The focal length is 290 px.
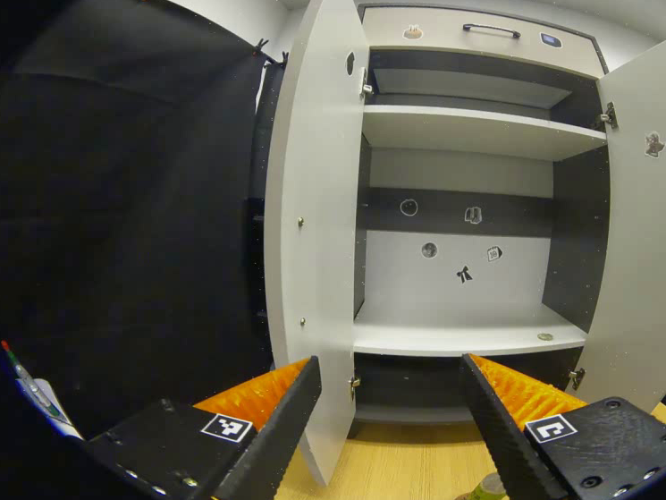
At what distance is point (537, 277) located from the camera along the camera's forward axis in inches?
23.87

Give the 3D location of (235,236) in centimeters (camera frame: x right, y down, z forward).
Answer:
(-35.3, -5.0, 99.8)

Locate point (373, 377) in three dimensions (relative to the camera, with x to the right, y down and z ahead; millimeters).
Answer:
(81, 352, 640)

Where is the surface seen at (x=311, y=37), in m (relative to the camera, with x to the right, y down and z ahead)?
(-0.032, -0.195, 0.176)

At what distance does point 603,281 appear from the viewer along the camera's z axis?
0.337 meters

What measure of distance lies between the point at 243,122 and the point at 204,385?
1055mm

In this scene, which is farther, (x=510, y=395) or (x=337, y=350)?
(x=337, y=350)

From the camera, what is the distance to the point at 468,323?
0.539 m

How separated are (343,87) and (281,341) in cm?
30.4

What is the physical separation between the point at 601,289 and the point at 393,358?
1.803 ft

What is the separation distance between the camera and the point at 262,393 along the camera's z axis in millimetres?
116

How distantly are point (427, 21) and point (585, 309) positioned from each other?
0.695 m

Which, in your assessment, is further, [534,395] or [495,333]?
[495,333]

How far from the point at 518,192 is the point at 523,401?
664 mm

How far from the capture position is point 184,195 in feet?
2.503

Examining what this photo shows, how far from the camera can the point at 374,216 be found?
0.677m

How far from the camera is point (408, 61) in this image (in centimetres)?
40.3

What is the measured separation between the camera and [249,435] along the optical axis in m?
0.074

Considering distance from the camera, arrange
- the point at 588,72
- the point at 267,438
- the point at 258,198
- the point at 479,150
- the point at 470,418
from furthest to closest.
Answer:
the point at 258,198, the point at 479,150, the point at 470,418, the point at 588,72, the point at 267,438

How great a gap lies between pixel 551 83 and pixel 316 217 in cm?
55.0

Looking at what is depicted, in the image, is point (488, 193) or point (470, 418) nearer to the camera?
point (470, 418)

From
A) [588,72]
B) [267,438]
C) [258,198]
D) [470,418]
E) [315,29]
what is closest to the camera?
[267,438]

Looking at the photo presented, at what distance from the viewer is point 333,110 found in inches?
10.69
